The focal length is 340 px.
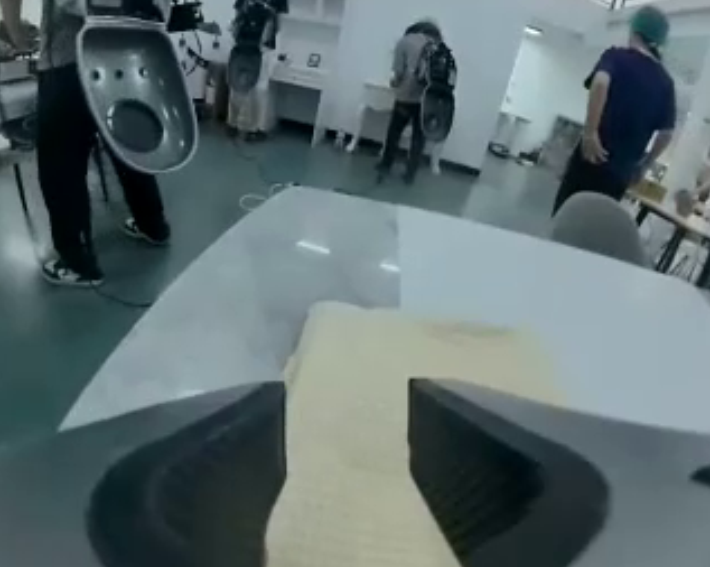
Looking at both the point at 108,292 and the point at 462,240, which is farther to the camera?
the point at 108,292

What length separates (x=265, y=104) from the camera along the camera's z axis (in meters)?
2.977

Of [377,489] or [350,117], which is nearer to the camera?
[377,489]

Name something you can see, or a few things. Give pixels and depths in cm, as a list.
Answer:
- beige cloth [395, 377]: 27.9 cm

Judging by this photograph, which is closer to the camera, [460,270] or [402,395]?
[402,395]

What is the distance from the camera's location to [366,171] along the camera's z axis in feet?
9.642

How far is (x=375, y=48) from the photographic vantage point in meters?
2.993

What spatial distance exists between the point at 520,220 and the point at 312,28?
2920 millimetres

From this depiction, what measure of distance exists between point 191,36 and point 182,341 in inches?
150.07

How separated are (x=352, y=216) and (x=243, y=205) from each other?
1674 mm

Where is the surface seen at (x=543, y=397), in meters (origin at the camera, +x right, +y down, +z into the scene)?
(0.169, 0.109, 0.289)

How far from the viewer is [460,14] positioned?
2734mm

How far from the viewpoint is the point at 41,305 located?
106.5 centimetres

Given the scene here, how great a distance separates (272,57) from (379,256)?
3182 mm

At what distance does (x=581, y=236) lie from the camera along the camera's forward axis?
31.82 inches

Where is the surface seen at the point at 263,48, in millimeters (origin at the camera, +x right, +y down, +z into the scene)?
(-842, -2108, 2521)

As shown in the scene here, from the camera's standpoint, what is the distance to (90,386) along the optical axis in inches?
8.11

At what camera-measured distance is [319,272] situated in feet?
1.239
